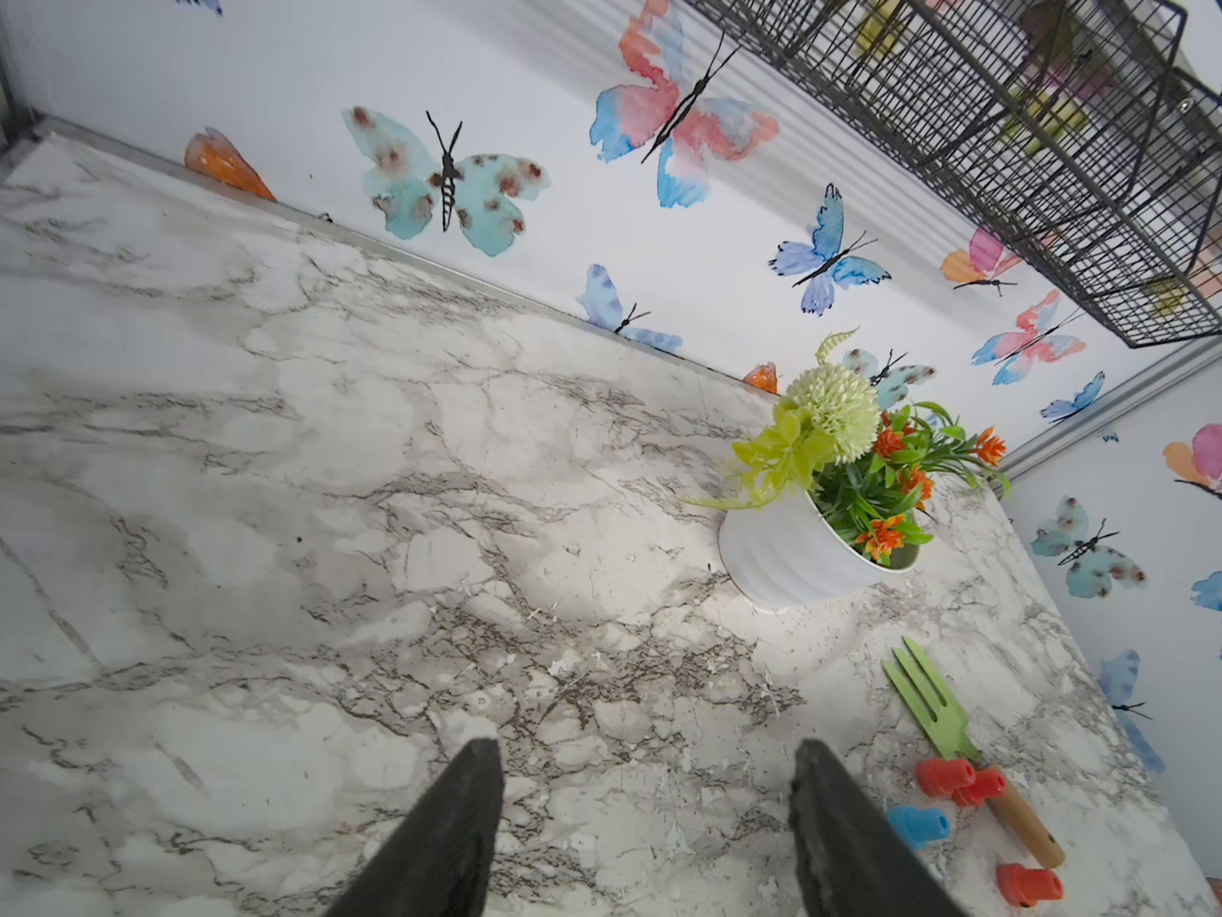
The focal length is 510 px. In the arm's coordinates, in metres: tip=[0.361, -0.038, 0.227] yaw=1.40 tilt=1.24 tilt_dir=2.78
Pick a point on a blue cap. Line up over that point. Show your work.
Blue cap: pixel (917, 827)
Going straight down, the gripper lands at: (418, 874)
Error right in the image: about 0.330 m
Error up in the image: about 0.036 m
Image right, in the arm's axes = (cos(yaw), sin(yaw)) = (cos(1.40), sin(1.40)) = (0.170, 0.985)
Image up, in the arm's axes = (-sin(yaw), cos(yaw)) = (-0.985, 0.170)
Move = error right * image right + error up * image up = 0.330 * (0.170, 0.985) + 0.036 * (-0.985, 0.170) = (0.021, 0.331) m
Goal = tip + move = (0.361, -0.038) + (0.021, 0.331) = (0.382, 0.293) m
Distance to move = sqrt(0.021^2 + 0.331^2) = 0.332 m
Lined up to begin with (within 0.02 m)? 0.332 >= 0.02, so no
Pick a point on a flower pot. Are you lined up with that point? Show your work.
Flower pot: pixel (795, 555)
Going straight down, the gripper lands at: (418, 874)
Error right in the image: about 0.197 m
Error up in the image: about 0.172 m
Image right, in the arm's axes = (cos(yaw), sin(yaw)) = (cos(1.40), sin(1.40)) = (0.170, 0.985)
Image up, in the arm's axes = (-sin(yaw), cos(yaw)) = (-0.985, 0.170)
Move = error right * image right + error up * image up = 0.197 * (0.170, 0.985) + 0.172 * (-0.985, 0.170) = (-0.136, 0.223) m
Goal = tip + move = (0.361, -0.038) + (-0.136, 0.223) = (0.225, 0.185) m
Distance to move = sqrt((-0.136)^2 + 0.223^2) = 0.261 m
Lined up (within 0.02 m)? 0.261 >= 0.02, so no
